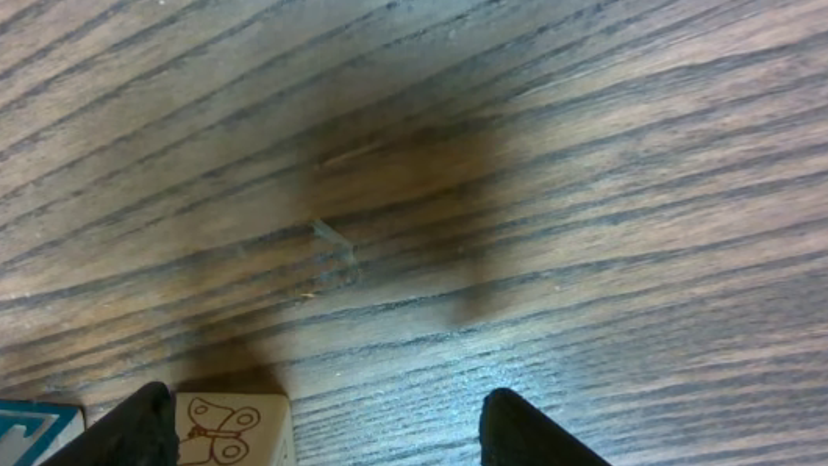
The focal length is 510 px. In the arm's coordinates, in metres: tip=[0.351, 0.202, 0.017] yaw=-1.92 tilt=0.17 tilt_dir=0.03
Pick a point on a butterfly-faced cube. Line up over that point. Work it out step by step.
Butterfly-faced cube: at (227, 429)
Where the gripper would land: (347, 348)
Gap right in the picture ≈ -0.026 m
Gap up in the picture ≈ -0.015 m
Picture right, in the arm's axes = (cos(yaw), sin(yaw)) = (cos(-1.92), sin(-1.92)) = (-0.342, -0.940)
Picture up, in the arm's axes = (-sin(yaw), cos(yaw)) = (0.940, -0.342)
Move = gap right × picture right + gap up × picture up = -0.026 × (-0.342, -0.940) + (-0.015) × (0.940, -0.342) = (-0.005, 0.030) m
New position = tip + move = (0.351, 0.202) + (-0.005, 0.030) = (0.346, 0.232) m
Distance to move = √((-0.005)² + 0.030²) = 0.030 m
Already lined up (within 0.02 m)? 0.030 ≥ 0.02, so no
